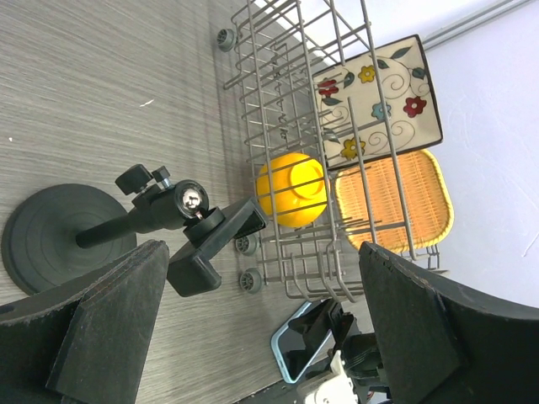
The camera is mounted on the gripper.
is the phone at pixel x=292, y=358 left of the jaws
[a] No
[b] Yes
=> a
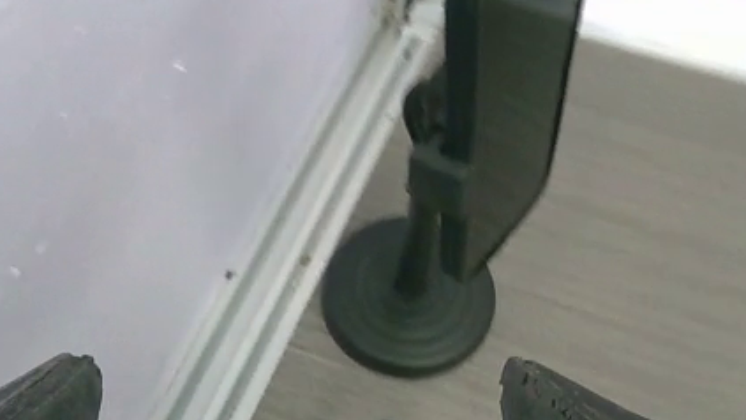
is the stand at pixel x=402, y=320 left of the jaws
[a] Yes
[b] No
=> b
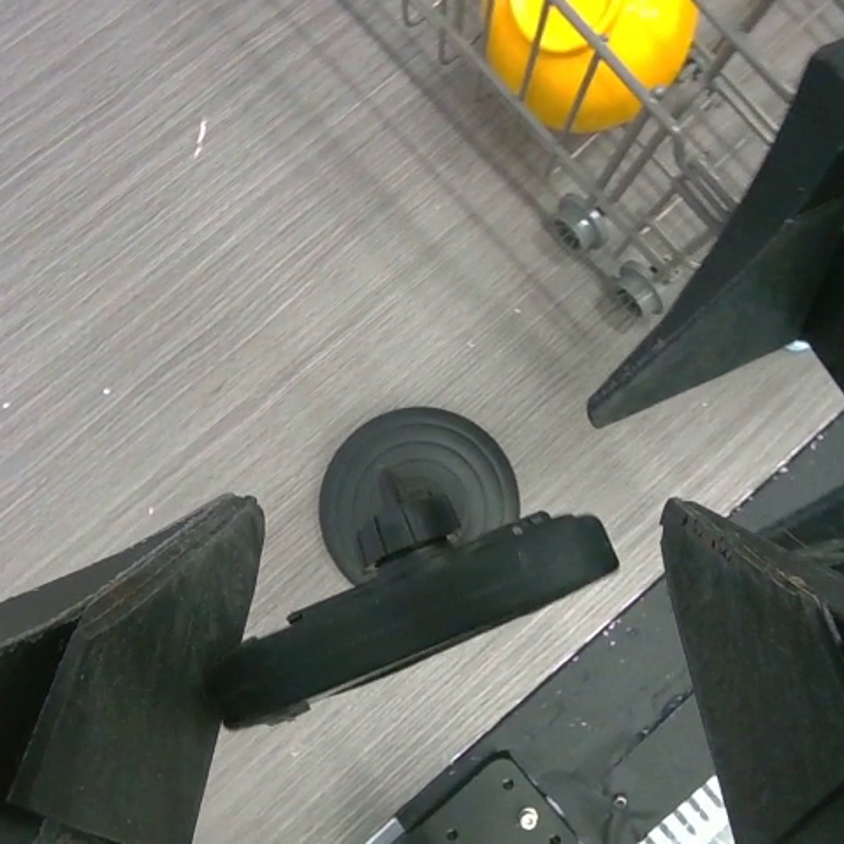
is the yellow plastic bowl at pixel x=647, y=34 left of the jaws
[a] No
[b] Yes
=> a
